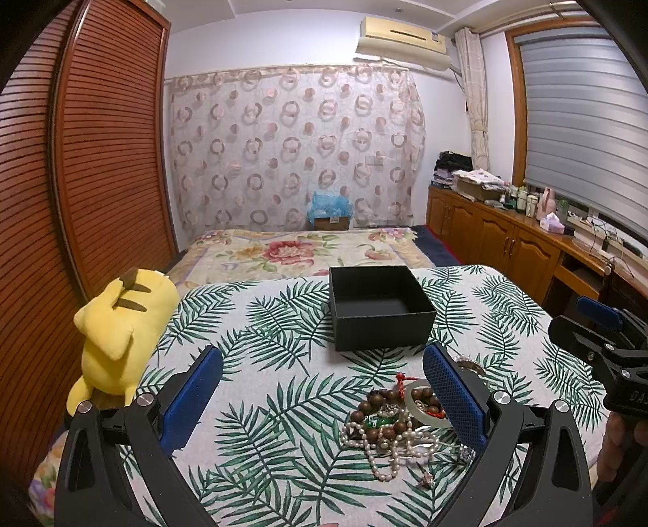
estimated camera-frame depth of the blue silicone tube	Blue silicone tube not visible.
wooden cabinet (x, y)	[506, 239]
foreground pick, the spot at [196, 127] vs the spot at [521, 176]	The spot at [521, 176].
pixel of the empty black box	[378, 306]
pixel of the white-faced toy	Not in the image.
